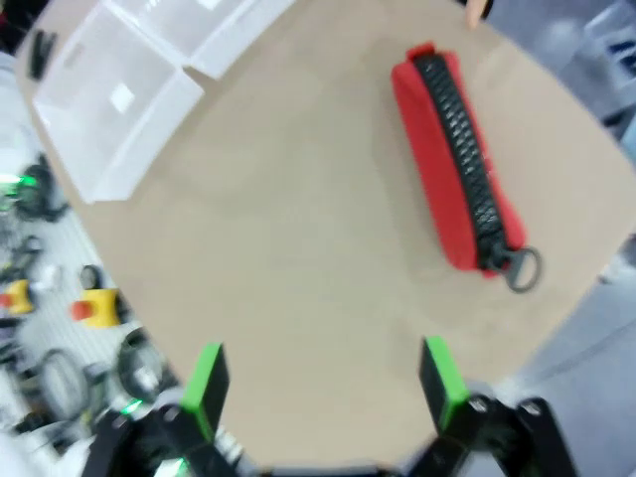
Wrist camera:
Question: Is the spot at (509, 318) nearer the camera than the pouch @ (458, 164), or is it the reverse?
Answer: the pouch @ (458, 164)

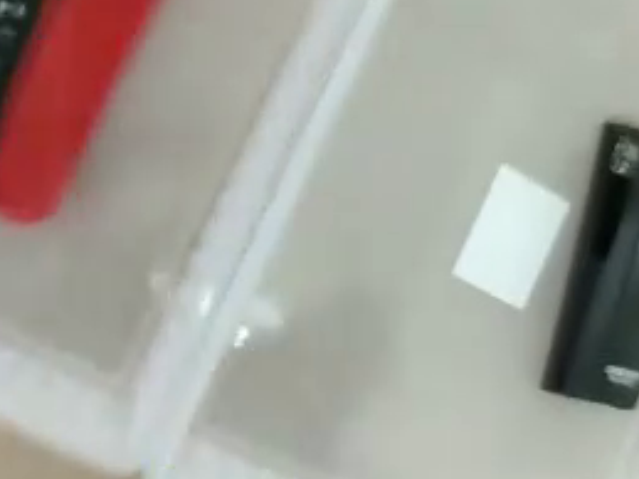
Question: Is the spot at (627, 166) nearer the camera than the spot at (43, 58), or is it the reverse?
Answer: the spot at (43, 58)

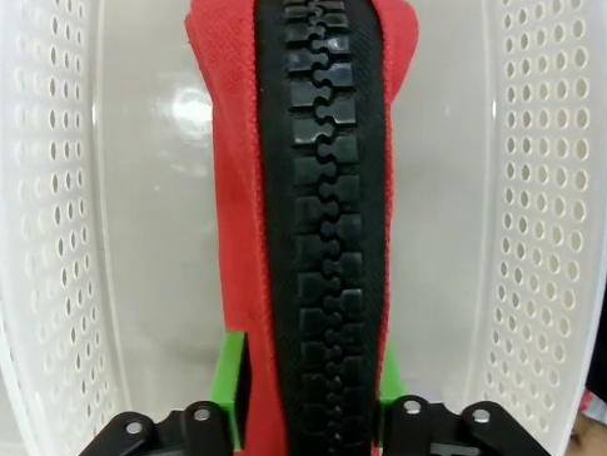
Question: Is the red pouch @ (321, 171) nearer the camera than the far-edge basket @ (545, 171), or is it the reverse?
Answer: the red pouch

